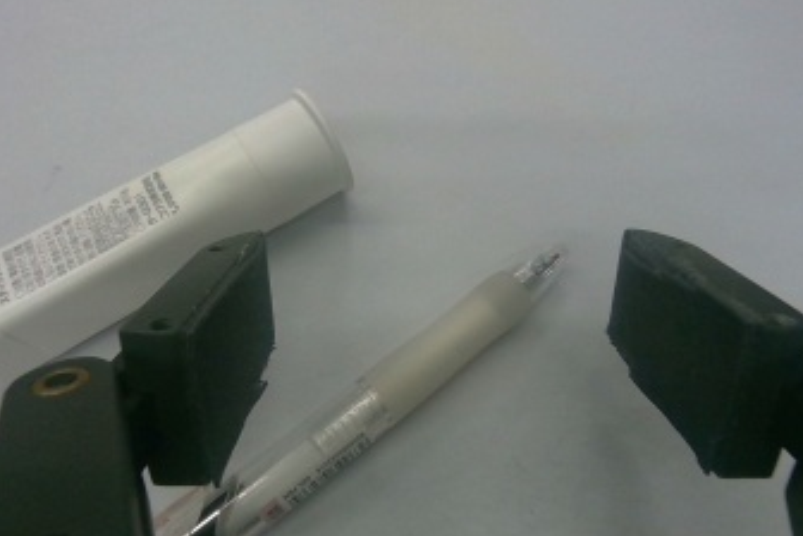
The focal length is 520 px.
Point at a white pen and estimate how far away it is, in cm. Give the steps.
Pixel: (319, 448)
Edge pixels: (352, 388), (384, 429)
Size in pixels = sqrt((384 - 352)^2 + (429 - 388)^2) = 52 px
Real size ≈ 1.0 cm
Depth = focal length * real size / size in pixels = 520 * 1.0 / 52 = 10.0 cm
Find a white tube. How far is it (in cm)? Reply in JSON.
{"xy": [25, 302], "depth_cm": 10.0}
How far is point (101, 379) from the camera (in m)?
0.065
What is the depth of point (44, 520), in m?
0.046
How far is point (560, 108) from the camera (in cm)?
14.6
